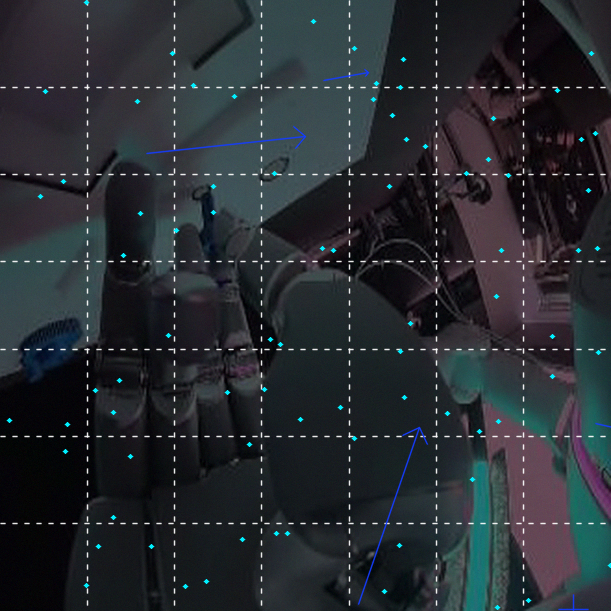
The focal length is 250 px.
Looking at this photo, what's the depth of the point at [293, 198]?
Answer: 242 mm
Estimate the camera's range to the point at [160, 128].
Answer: 72 mm
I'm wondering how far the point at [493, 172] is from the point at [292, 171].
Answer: 3167 mm
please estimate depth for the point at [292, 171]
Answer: 182 mm
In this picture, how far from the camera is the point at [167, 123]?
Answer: 72 mm
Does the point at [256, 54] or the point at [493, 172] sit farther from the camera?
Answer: the point at [493, 172]
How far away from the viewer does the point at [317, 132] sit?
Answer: 151 mm
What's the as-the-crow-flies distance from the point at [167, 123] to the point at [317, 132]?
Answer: 106 mm
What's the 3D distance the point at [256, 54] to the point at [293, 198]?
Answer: 169 mm
